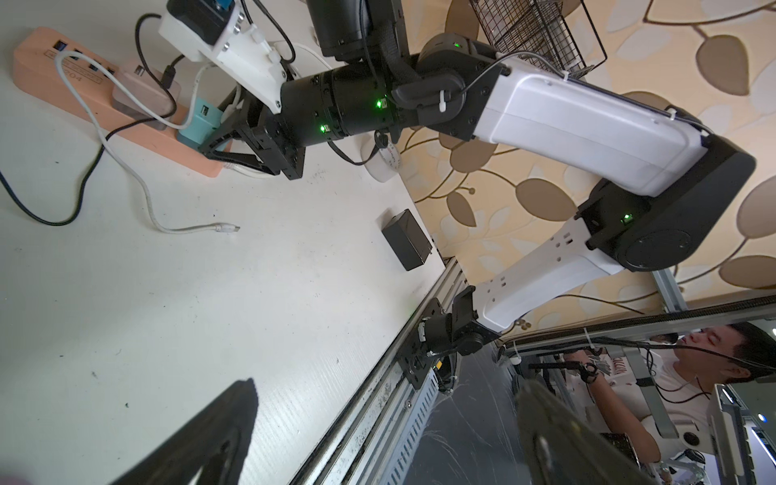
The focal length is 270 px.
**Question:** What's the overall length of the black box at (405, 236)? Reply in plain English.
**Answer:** The estimated length of the black box at (405, 236) is 10.6 cm.

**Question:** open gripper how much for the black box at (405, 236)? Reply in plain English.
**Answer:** The width of the black box at (405, 236) is 7.4 cm.

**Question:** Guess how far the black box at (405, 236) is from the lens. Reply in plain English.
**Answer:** Measured from the camera, the black box at (405, 236) is 53.9 cm away.

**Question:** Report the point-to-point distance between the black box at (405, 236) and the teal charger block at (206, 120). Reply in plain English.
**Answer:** The distance separating the black box at (405, 236) and the teal charger block at (206, 120) is roughly 36.0 cm.

